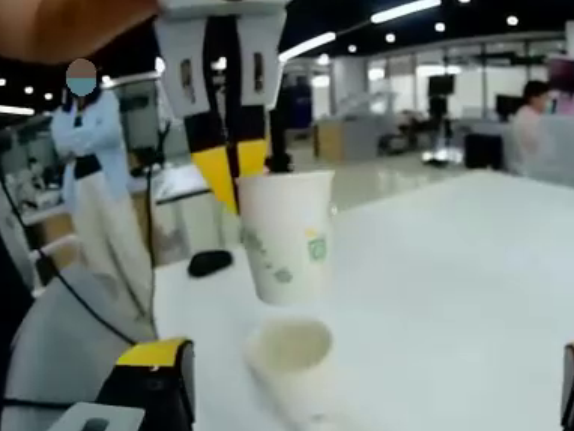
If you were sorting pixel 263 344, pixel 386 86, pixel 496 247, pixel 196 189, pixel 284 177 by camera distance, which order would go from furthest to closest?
pixel 386 86, pixel 196 189, pixel 496 247, pixel 263 344, pixel 284 177

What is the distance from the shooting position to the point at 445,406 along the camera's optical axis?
9.62 inches

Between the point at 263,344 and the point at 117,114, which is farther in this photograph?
the point at 117,114

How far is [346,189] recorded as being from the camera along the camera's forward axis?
13.144 ft

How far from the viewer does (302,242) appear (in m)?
0.195

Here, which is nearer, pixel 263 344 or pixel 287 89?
pixel 263 344

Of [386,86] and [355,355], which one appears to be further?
[386,86]

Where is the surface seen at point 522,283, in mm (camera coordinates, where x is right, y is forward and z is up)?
(361, 392, -113)

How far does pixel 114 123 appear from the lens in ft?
4.976

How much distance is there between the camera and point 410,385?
284 millimetres

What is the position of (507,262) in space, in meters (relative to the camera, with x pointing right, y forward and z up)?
(0.380, 0.458, -0.088)

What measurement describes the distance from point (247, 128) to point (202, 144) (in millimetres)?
30

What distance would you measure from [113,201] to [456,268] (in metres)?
1.658

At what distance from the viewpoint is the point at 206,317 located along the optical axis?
18.53 inches

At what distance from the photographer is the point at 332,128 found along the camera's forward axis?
5437 millimetres

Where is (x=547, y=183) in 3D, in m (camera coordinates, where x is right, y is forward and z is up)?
(0.899, 0.836, 0.110)

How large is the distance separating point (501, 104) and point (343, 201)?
322.8 centimetres

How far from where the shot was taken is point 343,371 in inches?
12.88

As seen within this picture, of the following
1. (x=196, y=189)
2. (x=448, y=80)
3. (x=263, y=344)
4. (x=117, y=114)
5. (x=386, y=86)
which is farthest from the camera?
(x=386, y=86)

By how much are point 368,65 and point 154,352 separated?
21.162 ft

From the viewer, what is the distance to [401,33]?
17.275ft

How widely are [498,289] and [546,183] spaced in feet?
2.512

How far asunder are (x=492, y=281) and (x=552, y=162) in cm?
77.7
